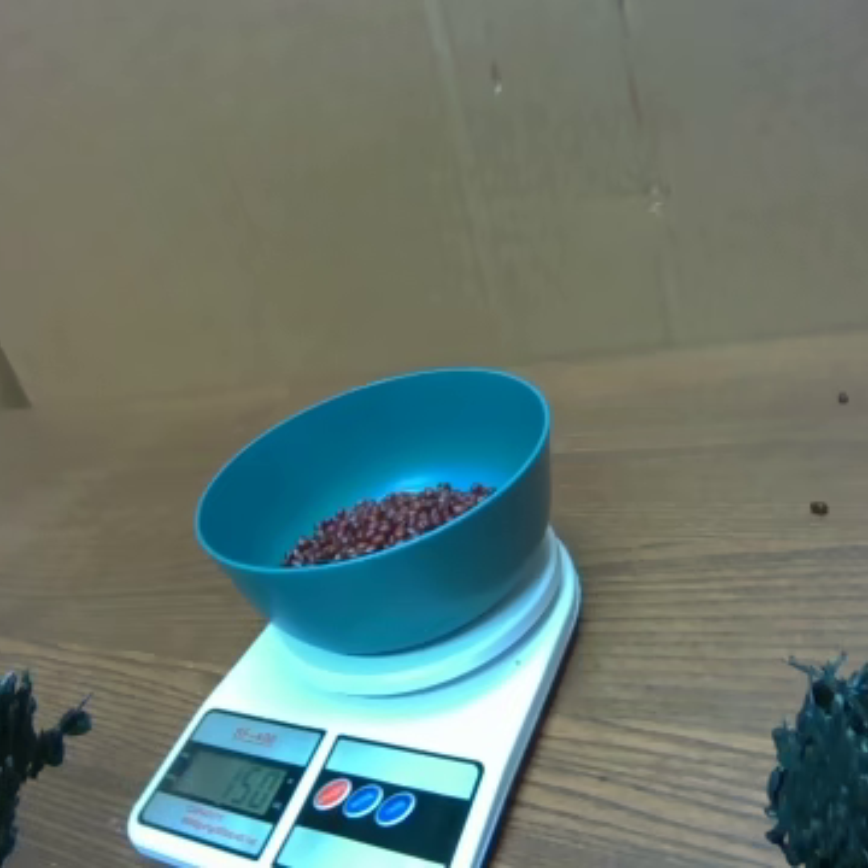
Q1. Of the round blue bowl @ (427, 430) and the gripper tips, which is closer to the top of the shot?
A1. the round blue bowl @ (427, 430)

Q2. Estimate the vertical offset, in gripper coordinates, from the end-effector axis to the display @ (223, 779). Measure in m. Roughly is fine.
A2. 0.20 m down

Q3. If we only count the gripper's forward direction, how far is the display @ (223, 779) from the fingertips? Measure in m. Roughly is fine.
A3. 0.16 m

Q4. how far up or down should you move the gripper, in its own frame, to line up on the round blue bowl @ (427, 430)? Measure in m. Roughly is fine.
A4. 0.11 m down

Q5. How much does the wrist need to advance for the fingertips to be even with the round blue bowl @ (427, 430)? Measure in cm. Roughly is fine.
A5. 32 cm

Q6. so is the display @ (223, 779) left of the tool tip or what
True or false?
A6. true

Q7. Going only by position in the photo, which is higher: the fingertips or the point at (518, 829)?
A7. the fingertips

